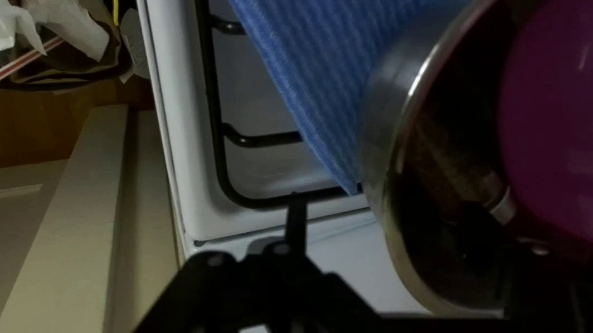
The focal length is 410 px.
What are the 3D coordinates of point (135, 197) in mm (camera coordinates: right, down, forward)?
(-238, 46, 612)

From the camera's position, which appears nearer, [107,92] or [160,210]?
[160,210]

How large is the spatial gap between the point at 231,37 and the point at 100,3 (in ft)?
0.93

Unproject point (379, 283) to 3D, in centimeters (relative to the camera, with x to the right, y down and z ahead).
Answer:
(6.0, 8.4, 29.0)

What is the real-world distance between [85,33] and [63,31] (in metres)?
0.02

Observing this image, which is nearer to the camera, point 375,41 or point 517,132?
point 517,132

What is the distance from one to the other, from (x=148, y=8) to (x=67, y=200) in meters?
0.45

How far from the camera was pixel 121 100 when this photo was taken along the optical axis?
106.1cm

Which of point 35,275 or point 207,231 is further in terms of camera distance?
point 35,275

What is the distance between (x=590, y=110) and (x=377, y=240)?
192 millimetres

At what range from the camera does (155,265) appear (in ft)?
1.51

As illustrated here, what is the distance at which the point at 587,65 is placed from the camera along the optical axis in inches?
4.98

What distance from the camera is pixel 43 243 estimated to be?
47.5 centimetres

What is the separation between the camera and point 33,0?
1.346ft

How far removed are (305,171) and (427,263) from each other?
10.3cm

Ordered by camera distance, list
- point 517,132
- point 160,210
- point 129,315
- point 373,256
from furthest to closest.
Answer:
point 160,210 → point 129,315 → point 373,256 → point 517,132

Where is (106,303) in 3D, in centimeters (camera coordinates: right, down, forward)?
(-17.5, 12.6, 37.7)

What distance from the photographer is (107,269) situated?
421 millimetres

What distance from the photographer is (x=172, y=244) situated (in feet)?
1.63

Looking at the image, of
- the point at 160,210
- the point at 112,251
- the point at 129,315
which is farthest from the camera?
the point at 160,210

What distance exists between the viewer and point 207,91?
22.9 cm

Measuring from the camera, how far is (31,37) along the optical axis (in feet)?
1.30

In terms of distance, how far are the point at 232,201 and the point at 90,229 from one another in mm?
320
